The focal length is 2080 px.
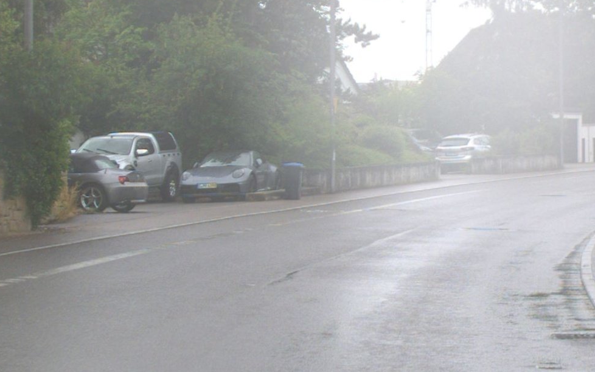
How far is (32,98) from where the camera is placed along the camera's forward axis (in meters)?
31.0

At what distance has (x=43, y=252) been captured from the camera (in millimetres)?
27760

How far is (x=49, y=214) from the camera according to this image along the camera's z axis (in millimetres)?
33479

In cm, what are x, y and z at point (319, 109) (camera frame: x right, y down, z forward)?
(59, -212, 5798)

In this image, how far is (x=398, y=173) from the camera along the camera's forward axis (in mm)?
63552

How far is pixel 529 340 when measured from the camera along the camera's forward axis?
54.3 ft

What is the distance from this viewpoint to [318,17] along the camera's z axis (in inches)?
2567

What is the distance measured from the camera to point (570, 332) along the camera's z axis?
674 inches

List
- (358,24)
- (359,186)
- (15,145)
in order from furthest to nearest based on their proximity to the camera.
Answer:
1. (358,24)
2. (359,186)
3. (15,145)

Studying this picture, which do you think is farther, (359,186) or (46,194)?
(359,186)

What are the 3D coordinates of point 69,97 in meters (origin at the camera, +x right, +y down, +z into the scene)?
(-3.46, -1.34, 31.63)

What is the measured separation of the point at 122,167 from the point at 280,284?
73.8 feet

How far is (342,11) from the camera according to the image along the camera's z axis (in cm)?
7821

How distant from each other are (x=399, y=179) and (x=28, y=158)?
32.1 metres

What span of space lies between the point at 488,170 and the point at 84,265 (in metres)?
52.9

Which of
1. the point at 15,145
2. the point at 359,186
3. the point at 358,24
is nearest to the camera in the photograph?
the point at 15,145

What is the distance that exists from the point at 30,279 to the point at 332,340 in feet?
23.8

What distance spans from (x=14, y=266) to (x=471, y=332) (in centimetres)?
911

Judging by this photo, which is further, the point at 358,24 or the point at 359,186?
the point at 358,24

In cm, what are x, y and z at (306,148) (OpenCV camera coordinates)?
(26, -101, 5696)

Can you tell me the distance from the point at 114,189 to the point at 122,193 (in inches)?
8.0

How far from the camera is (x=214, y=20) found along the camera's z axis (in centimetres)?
6064
